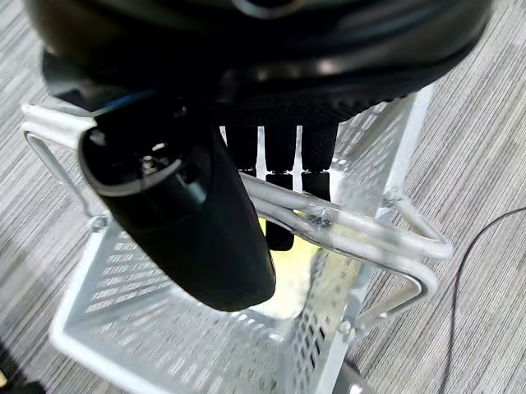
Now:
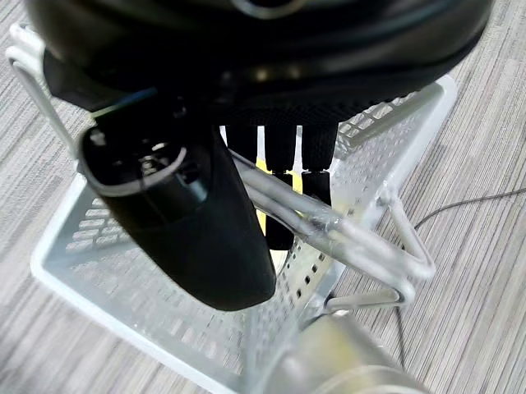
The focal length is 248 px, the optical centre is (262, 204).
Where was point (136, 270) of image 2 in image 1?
hidden
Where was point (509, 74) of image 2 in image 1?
out of view
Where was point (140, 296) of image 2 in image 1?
hidden
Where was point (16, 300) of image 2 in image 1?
[69, 262]
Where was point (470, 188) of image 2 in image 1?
out of view
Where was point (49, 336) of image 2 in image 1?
hidden
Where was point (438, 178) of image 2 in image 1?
[505, 172]
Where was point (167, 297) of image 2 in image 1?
hidden
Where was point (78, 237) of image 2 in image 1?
hidden
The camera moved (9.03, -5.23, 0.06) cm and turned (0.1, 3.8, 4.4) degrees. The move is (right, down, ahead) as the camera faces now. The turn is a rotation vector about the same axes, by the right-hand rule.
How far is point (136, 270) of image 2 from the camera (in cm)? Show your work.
Match in image 1: hidden, so can't triangulate
Depth by eye ~ 28.9 cm
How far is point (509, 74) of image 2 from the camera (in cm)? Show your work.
Match in image 1: out of view, so can't triangulate
Depth by eye ~ 68.0 cm
